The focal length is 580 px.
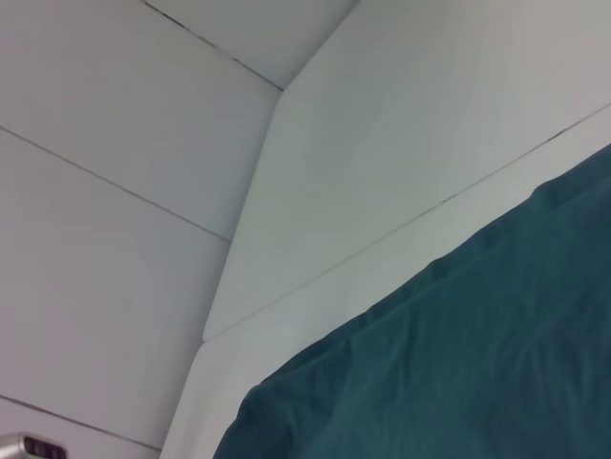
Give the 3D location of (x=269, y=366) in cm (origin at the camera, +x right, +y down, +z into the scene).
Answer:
(-4.9, 15.8, 68.1)

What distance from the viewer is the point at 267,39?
1.184m

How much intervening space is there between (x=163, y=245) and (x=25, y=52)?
16.04 inches

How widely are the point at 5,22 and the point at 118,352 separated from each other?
1.966 feet

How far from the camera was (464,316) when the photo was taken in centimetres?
41.5

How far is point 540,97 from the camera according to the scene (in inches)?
18.20

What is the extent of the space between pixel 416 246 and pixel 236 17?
799 mm

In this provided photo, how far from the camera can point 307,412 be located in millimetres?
534

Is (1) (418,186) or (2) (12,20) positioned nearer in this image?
(1) (418,186)

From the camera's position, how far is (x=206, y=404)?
812 millimetres

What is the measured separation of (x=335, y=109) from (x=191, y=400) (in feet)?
1.639

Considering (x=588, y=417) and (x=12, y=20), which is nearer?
(x=588, y=417)

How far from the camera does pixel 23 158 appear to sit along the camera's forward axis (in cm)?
96.1

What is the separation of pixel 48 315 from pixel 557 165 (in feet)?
2.561

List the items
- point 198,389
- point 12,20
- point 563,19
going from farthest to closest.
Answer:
point 12,20, point 198,389, point 563,19

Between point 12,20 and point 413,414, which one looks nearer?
point 413,414

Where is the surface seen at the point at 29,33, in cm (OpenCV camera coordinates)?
(-49.3, -34.7, 102.1)

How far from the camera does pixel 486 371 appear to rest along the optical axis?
0.368 meters

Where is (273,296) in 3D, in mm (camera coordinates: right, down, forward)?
(-51, 87, 776)

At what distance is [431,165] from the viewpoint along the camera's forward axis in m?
0.563

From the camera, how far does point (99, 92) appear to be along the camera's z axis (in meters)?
1.064

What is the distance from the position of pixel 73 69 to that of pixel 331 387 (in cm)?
81.4

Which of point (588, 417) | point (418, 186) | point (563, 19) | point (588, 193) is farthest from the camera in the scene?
point (418, 186)
